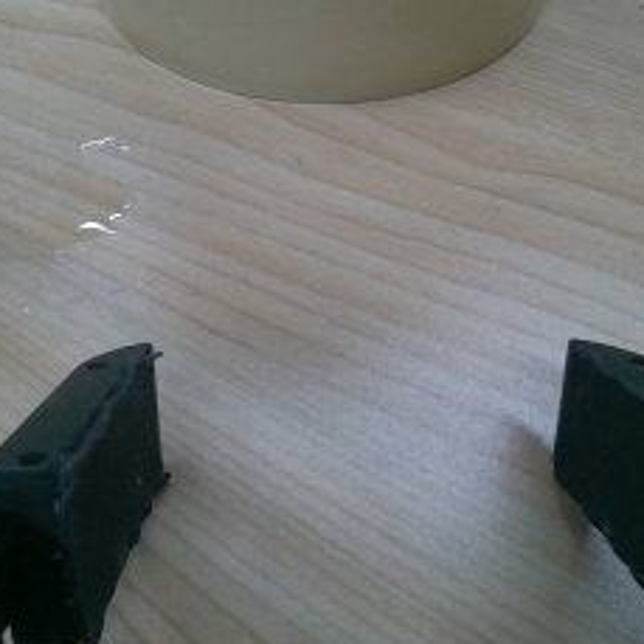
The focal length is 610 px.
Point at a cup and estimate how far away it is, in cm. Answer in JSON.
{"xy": [291, 49], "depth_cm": 14.1}
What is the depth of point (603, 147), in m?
0.144
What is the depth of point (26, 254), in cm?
12.8
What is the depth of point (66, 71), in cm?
15.8
